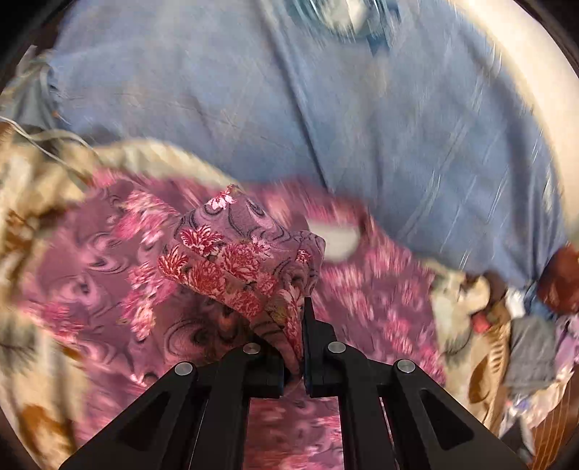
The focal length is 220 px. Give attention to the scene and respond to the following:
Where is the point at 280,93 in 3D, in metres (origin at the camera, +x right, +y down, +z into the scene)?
(-0.012, -0.178, 0.225)

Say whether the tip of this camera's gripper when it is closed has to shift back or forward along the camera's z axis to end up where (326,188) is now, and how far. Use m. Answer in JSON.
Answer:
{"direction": "forward", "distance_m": 0.157}

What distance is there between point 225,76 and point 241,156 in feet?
0.356

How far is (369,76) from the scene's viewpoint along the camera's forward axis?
0.705 feet

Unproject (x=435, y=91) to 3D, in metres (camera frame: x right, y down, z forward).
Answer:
(0.212, -0.221, 0.218)

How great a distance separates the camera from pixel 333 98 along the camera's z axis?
0.762ft

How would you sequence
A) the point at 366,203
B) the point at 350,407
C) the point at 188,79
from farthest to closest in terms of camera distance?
the point at 366,203, the point at 188,79, the point at 350,407

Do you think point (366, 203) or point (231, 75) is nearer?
point (231, 75)

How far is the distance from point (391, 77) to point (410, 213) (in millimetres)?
208

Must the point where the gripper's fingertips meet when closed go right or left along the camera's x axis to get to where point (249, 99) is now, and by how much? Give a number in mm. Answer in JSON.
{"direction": "left", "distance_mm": 49}

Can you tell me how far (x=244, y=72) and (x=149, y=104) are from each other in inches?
5.06

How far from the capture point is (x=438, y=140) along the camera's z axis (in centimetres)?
25.8

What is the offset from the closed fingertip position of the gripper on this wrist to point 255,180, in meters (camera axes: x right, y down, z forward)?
(-0.044, -0.113, 0.142)

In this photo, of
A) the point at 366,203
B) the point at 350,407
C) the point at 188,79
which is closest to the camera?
the point at 350,407

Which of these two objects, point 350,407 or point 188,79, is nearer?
point 350,407

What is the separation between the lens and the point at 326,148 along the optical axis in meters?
0.264

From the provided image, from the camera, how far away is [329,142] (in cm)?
26.1

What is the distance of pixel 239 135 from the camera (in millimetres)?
244

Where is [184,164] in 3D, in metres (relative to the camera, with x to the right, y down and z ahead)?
(-0.118, -0.087, 0.219)

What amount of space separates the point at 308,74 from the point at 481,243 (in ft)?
1.441

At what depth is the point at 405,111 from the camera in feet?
0.784

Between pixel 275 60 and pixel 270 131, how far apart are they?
9.5 centimetres

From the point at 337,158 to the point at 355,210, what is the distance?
0.077 m

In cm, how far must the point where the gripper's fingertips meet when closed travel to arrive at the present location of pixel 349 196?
20.7

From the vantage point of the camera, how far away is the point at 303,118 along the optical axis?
9.55 inches

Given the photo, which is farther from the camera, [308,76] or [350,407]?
[308,76]

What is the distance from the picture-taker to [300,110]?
23.8cm
